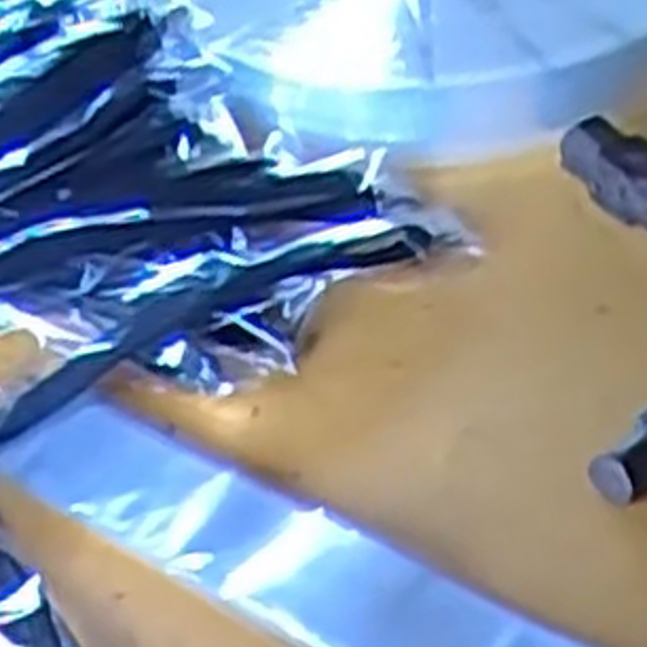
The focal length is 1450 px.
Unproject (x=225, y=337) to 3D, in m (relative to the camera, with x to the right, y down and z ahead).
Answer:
(-0.055, 0.008, 0.820)

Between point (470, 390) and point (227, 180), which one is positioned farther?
point (227, 180)

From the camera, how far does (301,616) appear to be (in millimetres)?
700

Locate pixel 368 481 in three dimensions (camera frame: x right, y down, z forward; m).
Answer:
(0.024, 0.082, 0.752)

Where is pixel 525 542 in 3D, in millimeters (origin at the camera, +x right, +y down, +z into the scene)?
(100, 109, 713)

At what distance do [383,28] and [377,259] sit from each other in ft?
0.716

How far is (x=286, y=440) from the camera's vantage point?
78.6 cm

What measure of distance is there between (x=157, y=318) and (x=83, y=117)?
154mm

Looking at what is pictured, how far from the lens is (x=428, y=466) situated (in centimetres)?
75.4

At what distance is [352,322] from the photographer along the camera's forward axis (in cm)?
84.2

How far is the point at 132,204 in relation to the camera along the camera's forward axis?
0.868 metres

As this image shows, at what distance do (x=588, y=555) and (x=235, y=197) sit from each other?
0.323m

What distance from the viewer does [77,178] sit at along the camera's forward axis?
35.89 inches

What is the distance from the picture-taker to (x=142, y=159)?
0.927 meters

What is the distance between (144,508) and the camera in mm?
743

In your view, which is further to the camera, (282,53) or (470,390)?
(282,53)

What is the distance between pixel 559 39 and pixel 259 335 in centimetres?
28.8

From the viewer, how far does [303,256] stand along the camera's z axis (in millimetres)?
854

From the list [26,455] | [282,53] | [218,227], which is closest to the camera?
[26,455]

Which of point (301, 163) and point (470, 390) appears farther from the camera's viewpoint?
point (301, 163)

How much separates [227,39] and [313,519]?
0.359m

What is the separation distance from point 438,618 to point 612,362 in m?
0.193

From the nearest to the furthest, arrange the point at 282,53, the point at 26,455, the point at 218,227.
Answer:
the point at 26,455 < the point at 218,227 < the point at 282,53
